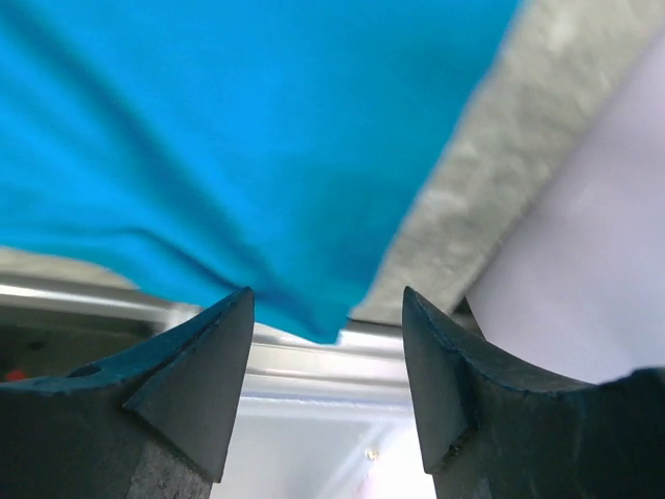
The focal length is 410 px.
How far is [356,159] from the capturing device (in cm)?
16.3

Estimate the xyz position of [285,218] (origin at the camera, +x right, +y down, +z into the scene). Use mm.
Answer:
(-24, -12, 174)

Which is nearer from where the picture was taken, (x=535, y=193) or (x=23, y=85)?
(x=23, y=85)

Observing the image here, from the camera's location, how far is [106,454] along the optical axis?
60 millimetres

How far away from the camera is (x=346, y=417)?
29.2cm

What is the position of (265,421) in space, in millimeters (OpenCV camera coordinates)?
(-52, 119, 279)

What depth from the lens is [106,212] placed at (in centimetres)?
15.7

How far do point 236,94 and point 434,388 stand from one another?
11.1 cm

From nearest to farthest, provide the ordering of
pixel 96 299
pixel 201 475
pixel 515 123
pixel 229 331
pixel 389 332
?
pixel 201 475, pixel 229 331, pixel 515 123, pixel 96 299, pixel 389 332

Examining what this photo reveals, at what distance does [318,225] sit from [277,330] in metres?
0.073

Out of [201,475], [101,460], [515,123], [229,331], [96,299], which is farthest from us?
[96,299]

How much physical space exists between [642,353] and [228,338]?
6.53 inches

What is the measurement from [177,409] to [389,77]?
12.2cm

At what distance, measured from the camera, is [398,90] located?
147 mm

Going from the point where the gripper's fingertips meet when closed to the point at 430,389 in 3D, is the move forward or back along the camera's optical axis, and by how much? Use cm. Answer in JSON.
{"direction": "back", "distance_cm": 5.0}

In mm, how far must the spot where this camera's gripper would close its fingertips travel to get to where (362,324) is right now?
89

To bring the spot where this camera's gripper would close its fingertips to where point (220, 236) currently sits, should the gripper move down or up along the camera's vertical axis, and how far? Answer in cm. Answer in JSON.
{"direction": "up", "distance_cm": 2.3}

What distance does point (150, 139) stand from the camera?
5.62 inches

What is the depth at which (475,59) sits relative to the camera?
0.145 meters

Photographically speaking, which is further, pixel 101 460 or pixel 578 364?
pixel 578 364

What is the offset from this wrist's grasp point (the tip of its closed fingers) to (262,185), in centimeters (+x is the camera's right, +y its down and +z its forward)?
(-2.6, -4.3, 1.4)

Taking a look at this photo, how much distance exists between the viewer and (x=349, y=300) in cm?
21.2

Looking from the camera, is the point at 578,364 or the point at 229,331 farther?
the point at 578,364

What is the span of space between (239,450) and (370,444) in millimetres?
102

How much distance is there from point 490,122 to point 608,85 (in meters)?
0.048

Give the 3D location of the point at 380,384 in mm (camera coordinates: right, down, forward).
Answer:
(26, 90, 269)

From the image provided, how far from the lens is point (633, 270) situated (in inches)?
6.75
